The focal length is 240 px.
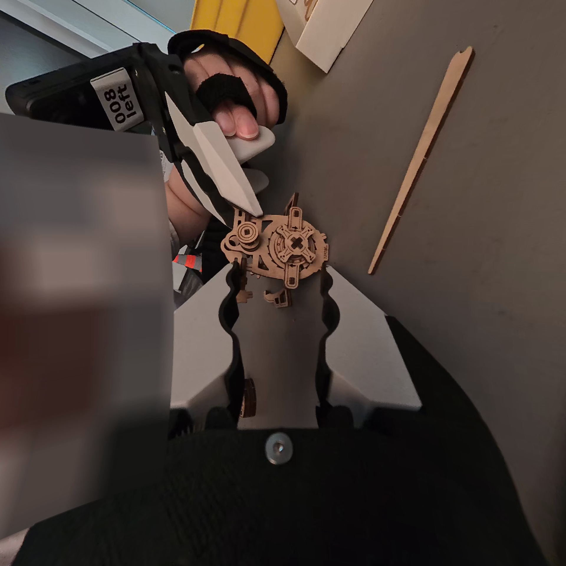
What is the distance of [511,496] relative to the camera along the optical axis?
0.047m

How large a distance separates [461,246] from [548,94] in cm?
5.4

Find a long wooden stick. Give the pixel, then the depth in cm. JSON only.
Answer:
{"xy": [419, 159], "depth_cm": 11.3}

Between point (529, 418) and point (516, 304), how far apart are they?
3.5 centimetres

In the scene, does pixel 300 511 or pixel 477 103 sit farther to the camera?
pixel 477 103

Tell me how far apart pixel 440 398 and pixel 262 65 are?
0.248 meters

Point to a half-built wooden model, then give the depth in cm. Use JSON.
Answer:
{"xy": [275, 245], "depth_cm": 15.0}

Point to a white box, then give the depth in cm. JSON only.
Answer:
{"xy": [321, 30], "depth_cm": 17.6}

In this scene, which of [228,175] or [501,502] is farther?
[228,175]

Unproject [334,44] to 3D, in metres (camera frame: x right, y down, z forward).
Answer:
(0.040, -0.184, 0.184)

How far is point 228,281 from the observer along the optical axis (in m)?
0.114

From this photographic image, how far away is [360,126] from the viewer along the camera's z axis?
0.512 feet

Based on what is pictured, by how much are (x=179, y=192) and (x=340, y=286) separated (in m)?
0.386

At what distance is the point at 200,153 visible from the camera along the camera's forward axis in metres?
0.150

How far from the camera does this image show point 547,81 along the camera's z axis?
0.266ft

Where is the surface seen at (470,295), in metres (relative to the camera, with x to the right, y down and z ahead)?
(0.071, 0.005, 0.090)

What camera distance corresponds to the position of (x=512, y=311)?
7.9 centimetres

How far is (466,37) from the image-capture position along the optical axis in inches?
4.21

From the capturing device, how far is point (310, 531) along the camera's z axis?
40 millimetres

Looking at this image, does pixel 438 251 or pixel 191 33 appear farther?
pixel 191 33
